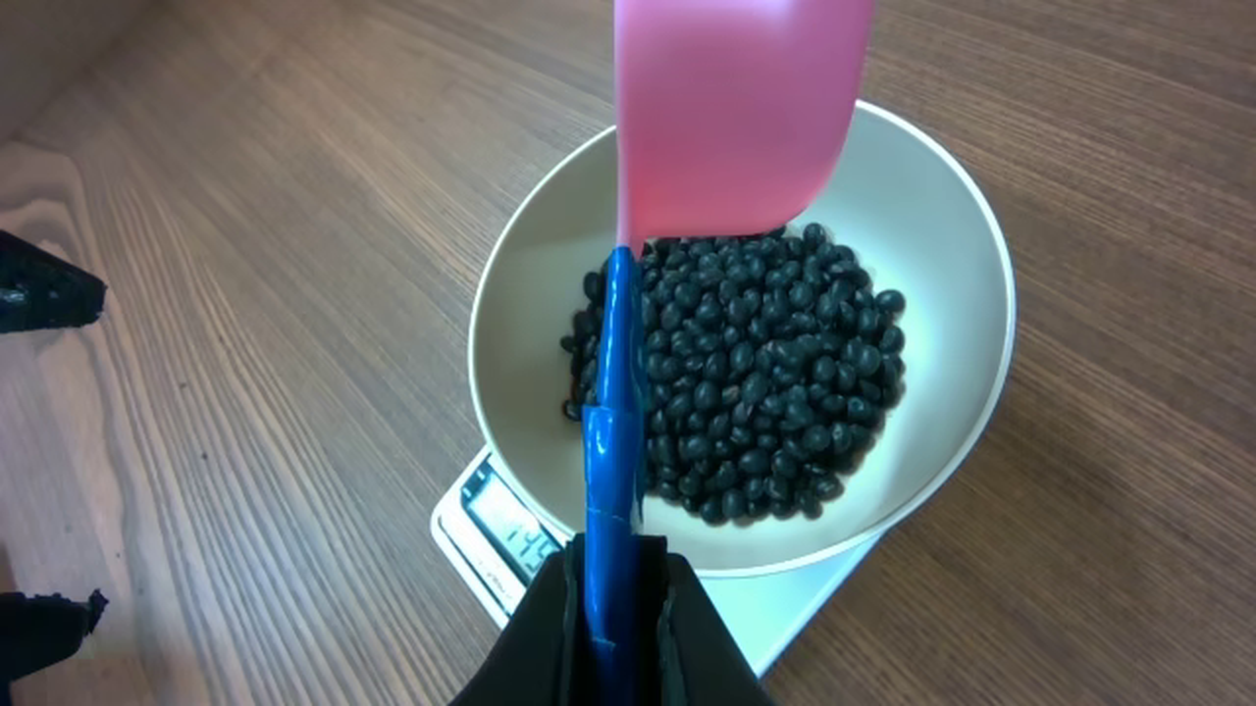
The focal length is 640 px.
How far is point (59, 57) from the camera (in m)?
0.646
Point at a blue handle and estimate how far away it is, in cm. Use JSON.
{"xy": [617, 418], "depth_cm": 9.1}
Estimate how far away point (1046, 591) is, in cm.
22.5
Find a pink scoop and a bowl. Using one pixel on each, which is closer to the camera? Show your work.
Pink scoop: pixel (738, 69), depth: about 9.4 cm
Bowl: pixel (899, 206), depth: about 21.5 cm
Comparison: 9.4 < 21.5
Closer to the camera: pink scoop
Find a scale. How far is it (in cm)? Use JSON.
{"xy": [495, 538], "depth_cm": 28.4}
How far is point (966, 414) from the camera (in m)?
0.171
